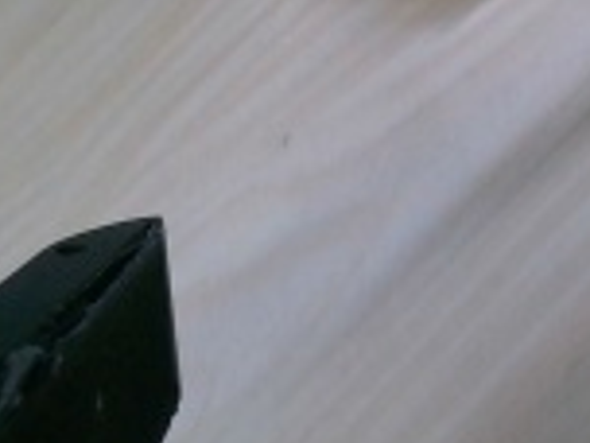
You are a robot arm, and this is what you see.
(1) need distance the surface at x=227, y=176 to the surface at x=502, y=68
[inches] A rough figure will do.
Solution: 3in
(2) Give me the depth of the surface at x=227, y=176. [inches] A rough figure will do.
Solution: 9in
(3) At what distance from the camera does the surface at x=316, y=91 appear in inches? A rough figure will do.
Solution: 9in
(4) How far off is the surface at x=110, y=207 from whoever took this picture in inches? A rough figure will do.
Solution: 9in
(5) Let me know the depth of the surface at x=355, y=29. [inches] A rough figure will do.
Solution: 9in
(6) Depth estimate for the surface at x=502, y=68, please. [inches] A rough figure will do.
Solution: 8in
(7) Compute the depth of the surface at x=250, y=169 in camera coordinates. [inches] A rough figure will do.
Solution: 9in
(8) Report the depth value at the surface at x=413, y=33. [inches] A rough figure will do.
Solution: 8in
